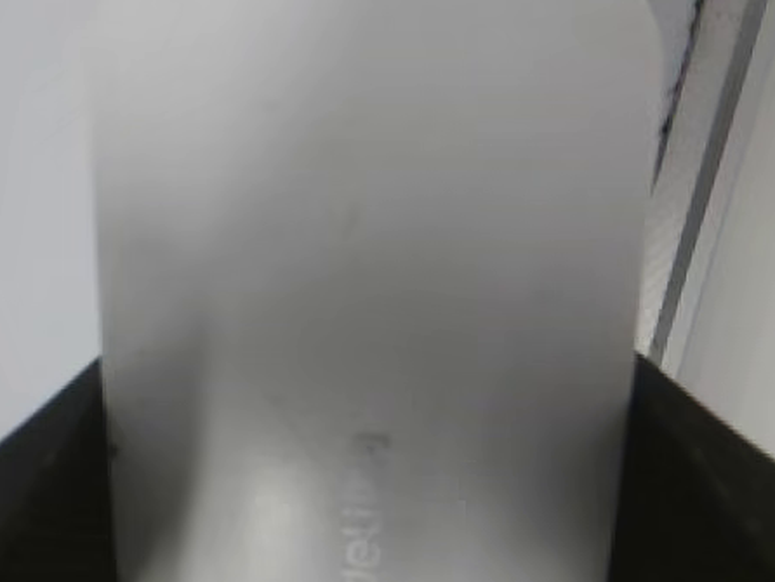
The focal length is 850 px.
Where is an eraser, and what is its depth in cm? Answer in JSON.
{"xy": [367, 237], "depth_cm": 9.5}
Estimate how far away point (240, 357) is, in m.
0.10
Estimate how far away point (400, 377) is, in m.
0.10
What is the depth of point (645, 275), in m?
0.22
